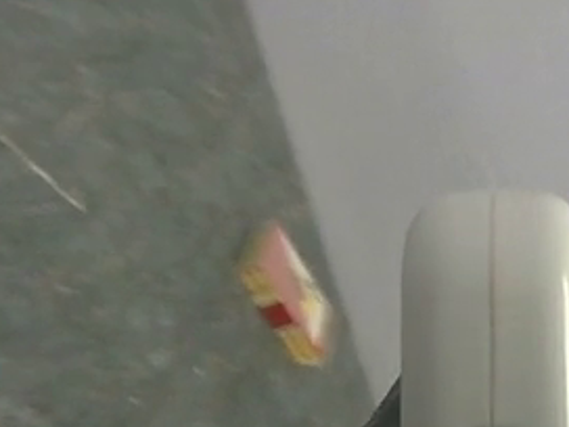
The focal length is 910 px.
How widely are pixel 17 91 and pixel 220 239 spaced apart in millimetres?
193

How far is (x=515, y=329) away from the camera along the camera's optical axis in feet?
0.238

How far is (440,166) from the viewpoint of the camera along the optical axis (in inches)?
33.57

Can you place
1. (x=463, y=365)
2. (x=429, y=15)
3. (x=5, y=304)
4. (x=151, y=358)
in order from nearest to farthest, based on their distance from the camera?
(x=463, y=365)
(x=5, y=304)
(x=151, y=358)
(x=429, y=15)

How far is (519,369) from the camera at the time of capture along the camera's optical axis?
0.235 ft

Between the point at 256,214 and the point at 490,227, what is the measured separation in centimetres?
67.3

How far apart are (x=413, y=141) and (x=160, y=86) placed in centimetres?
27.6

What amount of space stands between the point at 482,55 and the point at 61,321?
0.498m

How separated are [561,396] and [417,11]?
2.725 ft

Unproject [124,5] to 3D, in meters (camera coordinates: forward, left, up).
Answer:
(0.673, 0.103, 0.142)

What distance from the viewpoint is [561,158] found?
807 millimetres

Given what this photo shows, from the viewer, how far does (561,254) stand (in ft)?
0.245

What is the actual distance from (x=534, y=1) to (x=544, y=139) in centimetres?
13.0

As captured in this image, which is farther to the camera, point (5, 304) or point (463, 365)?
point (5, 304)

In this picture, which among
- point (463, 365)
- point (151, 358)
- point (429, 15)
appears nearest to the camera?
point (463, 365)

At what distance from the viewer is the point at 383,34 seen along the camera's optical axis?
0.880 metres

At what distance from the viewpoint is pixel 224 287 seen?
0.658m

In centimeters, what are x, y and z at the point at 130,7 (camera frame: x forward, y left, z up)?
(68.1, 10.0, 14.2)

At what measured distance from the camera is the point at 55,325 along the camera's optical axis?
0.489 m

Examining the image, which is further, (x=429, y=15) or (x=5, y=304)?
(x=429, y=15)

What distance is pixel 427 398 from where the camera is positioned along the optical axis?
74 millimetres

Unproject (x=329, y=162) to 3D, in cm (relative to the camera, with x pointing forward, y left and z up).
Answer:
(89.4, -4.7, 4.9)
